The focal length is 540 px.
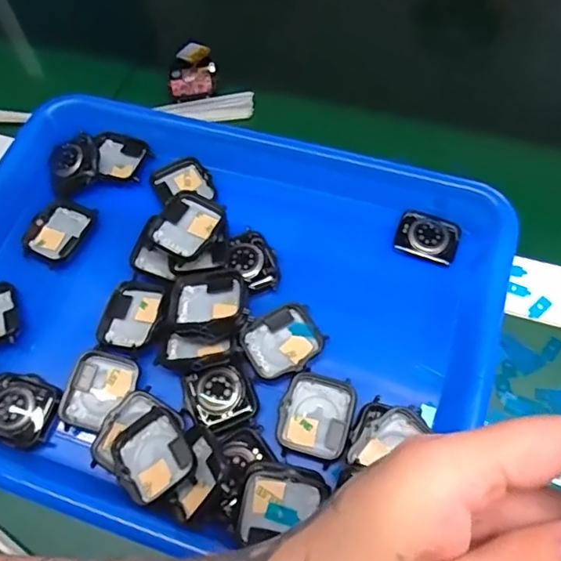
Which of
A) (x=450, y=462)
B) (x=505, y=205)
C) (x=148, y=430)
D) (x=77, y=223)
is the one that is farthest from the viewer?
(x=77, y=223)

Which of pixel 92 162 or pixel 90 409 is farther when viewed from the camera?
pixel 92 162

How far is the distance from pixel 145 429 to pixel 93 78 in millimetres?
902

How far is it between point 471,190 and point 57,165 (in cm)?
27.4

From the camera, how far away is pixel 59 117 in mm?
380

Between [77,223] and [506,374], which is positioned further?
[77,223]

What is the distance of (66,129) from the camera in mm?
381

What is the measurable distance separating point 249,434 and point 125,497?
0.228 feet

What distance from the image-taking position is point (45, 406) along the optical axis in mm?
304

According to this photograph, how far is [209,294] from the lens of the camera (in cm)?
32.0

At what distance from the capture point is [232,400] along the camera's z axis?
0.978 ft

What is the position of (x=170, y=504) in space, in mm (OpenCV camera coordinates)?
(-55, 112, 270)

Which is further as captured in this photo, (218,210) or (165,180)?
(165,180)

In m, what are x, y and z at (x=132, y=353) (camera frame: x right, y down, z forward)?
(-0.086, 0.043, 0.315)

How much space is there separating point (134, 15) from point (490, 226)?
0.959m

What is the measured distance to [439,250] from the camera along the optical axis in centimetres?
33.7

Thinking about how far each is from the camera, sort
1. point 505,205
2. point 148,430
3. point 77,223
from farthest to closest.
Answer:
point 77,223 > point 505,205 > point 148,430

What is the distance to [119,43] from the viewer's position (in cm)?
104.5

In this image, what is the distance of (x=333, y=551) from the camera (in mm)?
157

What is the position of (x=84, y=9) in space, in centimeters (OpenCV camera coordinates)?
(-34.0, -47.0, 93.9)

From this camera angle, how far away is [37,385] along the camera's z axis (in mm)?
309

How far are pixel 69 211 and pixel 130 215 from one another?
0.132 feet

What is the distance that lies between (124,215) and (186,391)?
13.3cm
